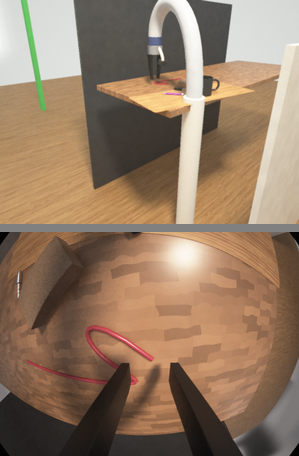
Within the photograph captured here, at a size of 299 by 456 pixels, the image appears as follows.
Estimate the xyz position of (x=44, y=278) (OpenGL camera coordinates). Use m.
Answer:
(-0.115, 0.072, -0.068)

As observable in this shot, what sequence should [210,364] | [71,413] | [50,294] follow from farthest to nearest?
[71,413] → [210,364] → [50,294]

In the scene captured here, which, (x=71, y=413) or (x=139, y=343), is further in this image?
(x=71, y=413)

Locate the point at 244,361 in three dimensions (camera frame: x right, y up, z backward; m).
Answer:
(0.150, -0.027, -0.129)

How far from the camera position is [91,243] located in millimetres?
79

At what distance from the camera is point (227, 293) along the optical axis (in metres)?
0.10

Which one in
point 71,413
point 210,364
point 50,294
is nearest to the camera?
point 50,294

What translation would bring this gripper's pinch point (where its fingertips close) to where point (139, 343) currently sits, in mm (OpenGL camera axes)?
(-11, 26, -27)

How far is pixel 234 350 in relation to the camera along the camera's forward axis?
123 mm

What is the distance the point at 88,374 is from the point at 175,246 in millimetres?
193

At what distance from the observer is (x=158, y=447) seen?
9.74 inches

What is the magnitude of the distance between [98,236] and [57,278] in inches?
2.65

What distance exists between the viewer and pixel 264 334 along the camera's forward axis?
11.4cm

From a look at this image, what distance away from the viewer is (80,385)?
14.5cm

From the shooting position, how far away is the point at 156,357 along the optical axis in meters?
0.13

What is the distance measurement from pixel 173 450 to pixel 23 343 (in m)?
0.48

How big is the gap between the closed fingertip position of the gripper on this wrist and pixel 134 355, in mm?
38

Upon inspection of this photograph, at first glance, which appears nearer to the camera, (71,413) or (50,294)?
(50,294)

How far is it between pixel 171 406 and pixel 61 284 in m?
0.22

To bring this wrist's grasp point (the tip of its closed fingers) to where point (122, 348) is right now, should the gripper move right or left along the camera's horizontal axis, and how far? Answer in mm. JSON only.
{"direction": "left", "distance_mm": 31}

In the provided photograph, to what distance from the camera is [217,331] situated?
0.12m

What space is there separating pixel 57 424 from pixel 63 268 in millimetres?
595

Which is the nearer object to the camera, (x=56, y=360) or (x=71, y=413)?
(x=56, y=360)

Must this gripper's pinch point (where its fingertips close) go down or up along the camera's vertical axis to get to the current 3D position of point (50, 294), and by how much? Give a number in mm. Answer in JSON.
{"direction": "up", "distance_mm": 78}

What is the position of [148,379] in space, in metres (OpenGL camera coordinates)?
(-0.001, -0.045, -0.137)

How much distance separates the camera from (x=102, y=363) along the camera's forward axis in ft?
0.43

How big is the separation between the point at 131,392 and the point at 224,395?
0.16 metres
